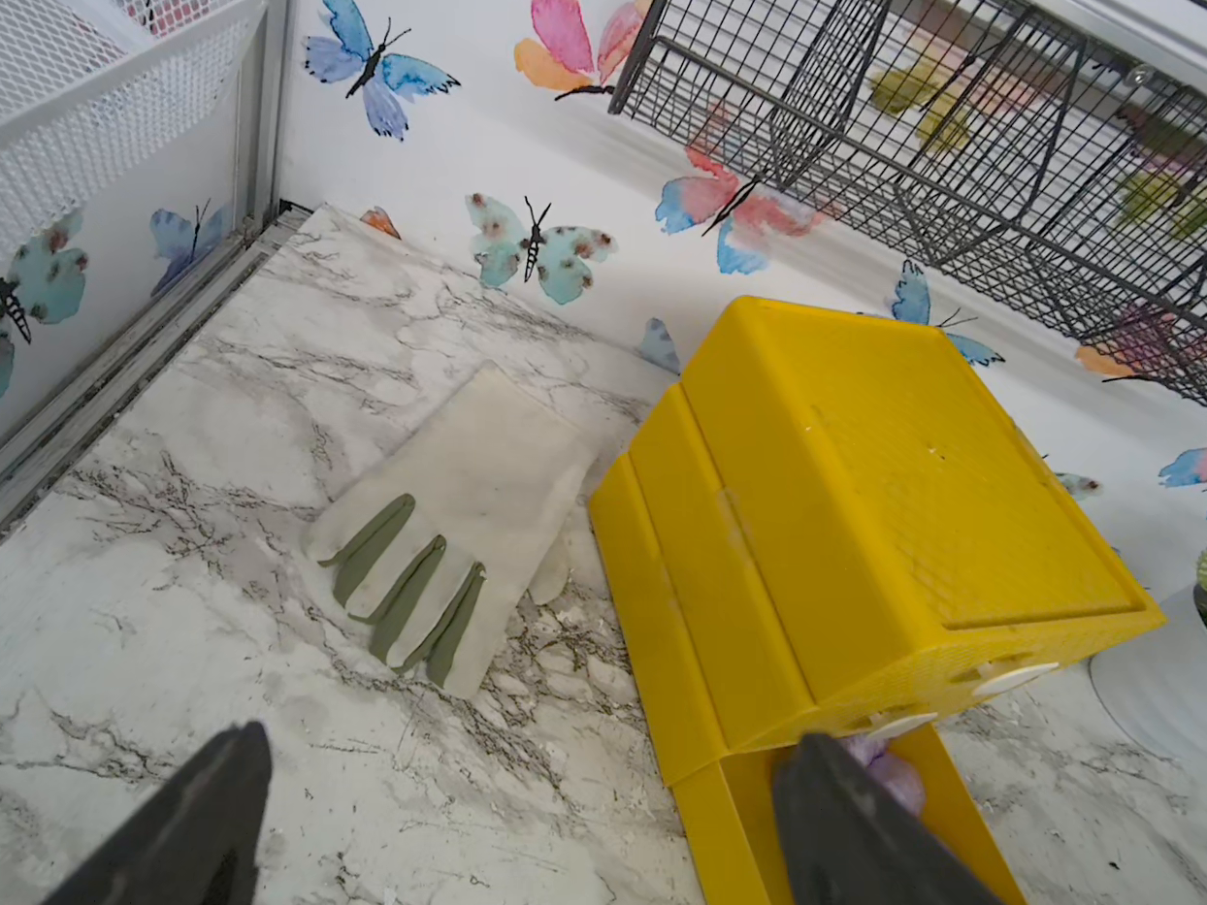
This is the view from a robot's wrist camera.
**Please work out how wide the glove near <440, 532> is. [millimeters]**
137

